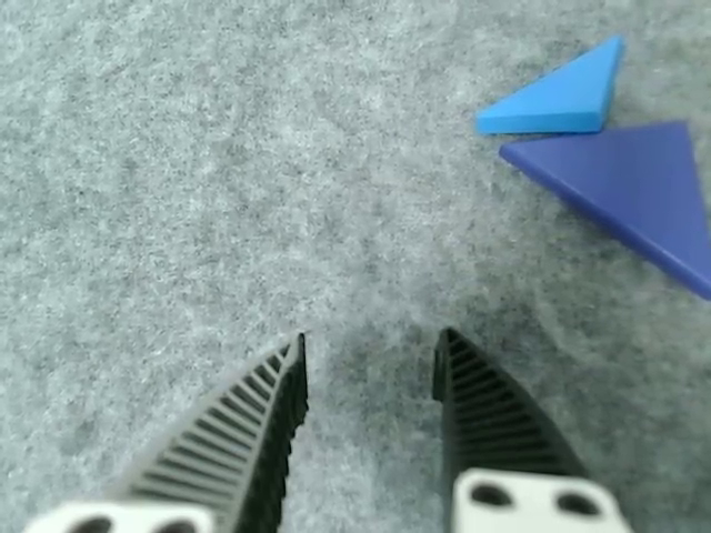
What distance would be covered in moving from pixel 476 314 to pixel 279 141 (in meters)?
0.081

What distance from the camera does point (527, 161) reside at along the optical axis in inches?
5.57

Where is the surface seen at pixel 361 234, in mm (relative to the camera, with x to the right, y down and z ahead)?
(6, -8, 155)

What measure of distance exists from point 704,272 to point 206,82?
154mm

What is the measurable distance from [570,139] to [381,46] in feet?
0.211

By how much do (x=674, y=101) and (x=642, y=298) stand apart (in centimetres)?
5.7

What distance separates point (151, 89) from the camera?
17.0 cm

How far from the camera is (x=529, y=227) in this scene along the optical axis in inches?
5.82

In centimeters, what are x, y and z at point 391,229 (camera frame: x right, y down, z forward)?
(1.5, -0.9, 15.4)

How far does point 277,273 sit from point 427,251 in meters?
0.047

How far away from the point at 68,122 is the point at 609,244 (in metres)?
0.177

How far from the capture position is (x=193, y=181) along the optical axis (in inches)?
6.48

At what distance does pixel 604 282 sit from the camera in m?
0.143

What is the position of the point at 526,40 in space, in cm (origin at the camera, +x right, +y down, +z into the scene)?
(5.5, -6.6, 15.3)

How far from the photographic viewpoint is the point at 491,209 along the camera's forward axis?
0.492ft

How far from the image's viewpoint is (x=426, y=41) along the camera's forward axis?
6.21 inches

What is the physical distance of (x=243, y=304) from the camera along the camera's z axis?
0.520 ft

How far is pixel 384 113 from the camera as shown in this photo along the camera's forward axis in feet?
0.516
